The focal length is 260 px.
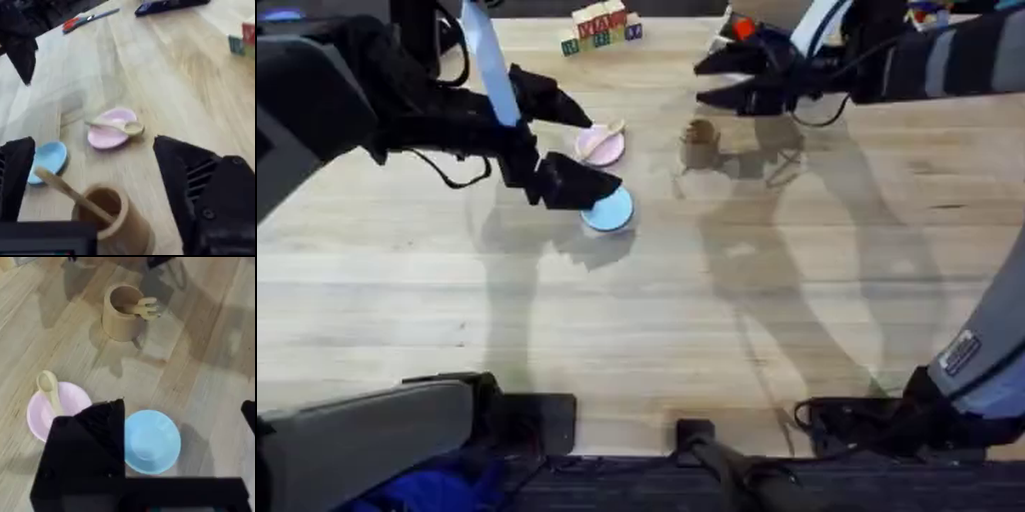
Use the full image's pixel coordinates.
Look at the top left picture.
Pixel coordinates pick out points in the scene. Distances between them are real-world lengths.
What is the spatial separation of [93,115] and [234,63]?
231 mm

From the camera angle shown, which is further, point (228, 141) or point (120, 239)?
point (228, 141)

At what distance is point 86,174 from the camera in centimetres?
35.3

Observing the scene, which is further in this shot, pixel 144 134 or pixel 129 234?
pixel 144 134

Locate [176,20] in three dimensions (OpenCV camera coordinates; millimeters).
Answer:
(103, -231, 575)

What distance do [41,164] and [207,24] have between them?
402 millimetres

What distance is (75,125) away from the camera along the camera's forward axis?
1.445 ft

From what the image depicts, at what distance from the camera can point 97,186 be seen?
0.845 ft

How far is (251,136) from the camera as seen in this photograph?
1.010ft

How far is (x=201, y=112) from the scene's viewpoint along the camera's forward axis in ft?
1.179

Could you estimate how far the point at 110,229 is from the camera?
223 mm

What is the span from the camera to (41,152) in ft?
1.348

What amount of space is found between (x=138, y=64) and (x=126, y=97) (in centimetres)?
9.3

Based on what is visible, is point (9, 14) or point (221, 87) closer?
point (9, 14)

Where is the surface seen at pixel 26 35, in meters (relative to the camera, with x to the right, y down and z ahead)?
(-0.124, -0.114, 0.304)

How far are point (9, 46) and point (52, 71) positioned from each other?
338 mm

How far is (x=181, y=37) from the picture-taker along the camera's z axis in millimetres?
516
